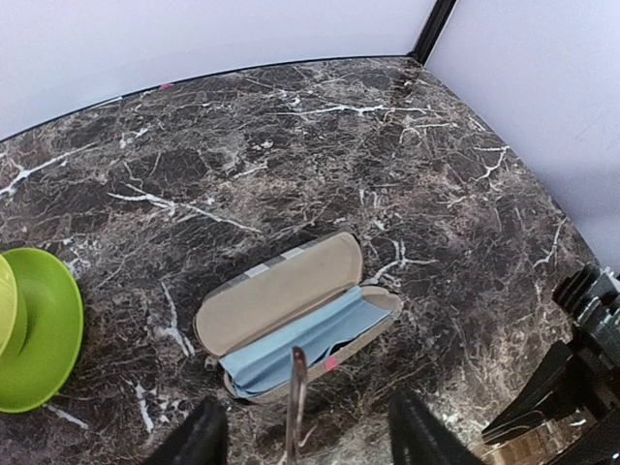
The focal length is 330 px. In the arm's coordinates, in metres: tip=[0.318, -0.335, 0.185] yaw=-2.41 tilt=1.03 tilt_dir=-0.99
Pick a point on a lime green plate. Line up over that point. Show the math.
Lime green plate: pixel (39, 329)
Spot straight below the gripper: (257, 422)
Gap right in the picture ≈ -0.199 m
Gap up in the picture ≈ 0.048 m
Picture right, in the arm's axes = (cos(yaw), sin(yaw)) = (cos(-2.41), sin(-2.41)) = (-0.744, -0.668)
Picture up, in the arm's axes = (-sin(yaw), cos(yaw)) = (0.668, -0.744)
Move = gap right × picture right + gap up × picture up = -0.199 × (-0.744, -0.668) + 0.048 × (0.668, -0.744) = (0.180, 0.097) m
Goal = tip + move = (0.318, -0.335) + (0.180, 0.097) = (0.498, -0.238) m
Distance to move = √(0.180² + 0.097²) = 0.204 m
Lined up to begin with (within 0.02 m)? 0.204 ≥ 0.02, so no
